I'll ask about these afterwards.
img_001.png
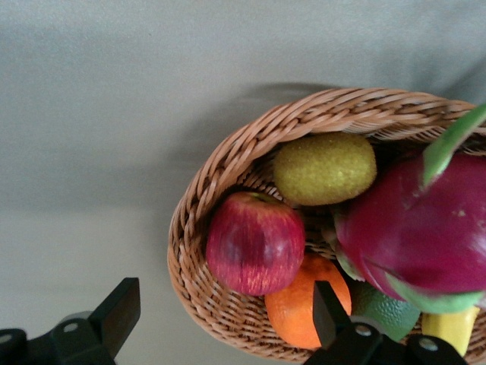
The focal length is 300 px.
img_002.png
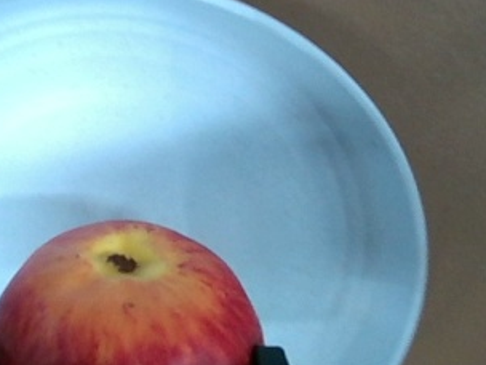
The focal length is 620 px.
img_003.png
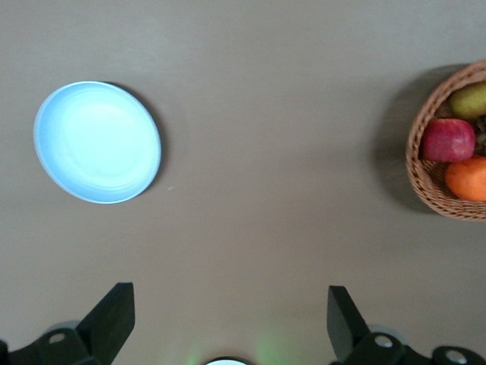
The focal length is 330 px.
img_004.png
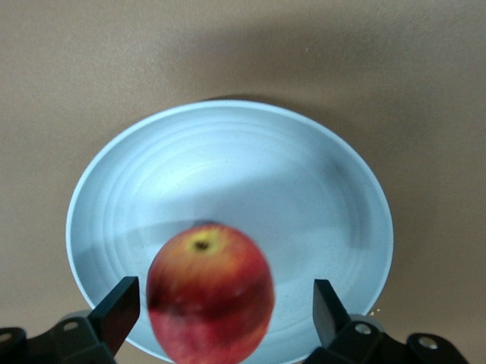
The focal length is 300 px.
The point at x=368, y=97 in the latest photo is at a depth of 17.0 cm.
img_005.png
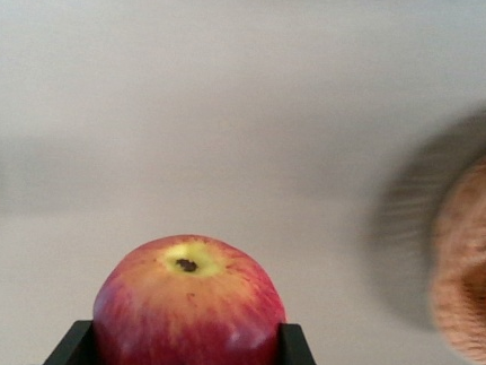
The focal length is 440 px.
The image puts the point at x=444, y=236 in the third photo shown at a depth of 58.1 cm.
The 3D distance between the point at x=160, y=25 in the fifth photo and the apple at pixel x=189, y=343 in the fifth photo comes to 23.6 cm.
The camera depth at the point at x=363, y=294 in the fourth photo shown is 19.6 cm.
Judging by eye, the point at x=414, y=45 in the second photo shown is 19.6 cm from the camera.
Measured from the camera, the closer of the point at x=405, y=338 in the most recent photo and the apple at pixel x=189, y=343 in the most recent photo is the apple at pixel x=189, y=343 in the most recent photo.
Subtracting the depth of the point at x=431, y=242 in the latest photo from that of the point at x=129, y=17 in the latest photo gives -10.8 cm.
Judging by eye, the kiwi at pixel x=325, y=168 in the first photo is 17.8 cm from the camera.
